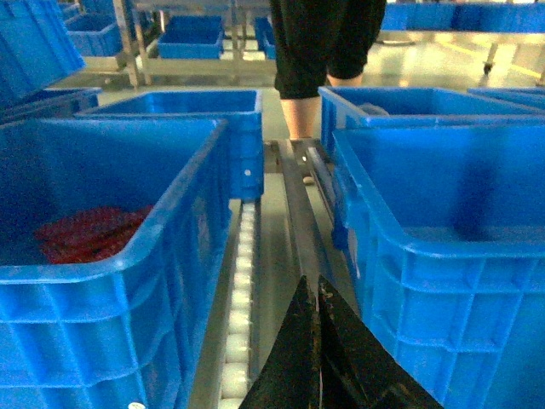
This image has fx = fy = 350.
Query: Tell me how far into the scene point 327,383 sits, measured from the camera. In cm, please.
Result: 7.8 cm
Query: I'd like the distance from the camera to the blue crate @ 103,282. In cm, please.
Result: 17.0 cm
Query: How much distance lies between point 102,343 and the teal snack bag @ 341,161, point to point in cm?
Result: Not in frame
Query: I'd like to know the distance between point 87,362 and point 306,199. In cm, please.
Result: 46.3 cm
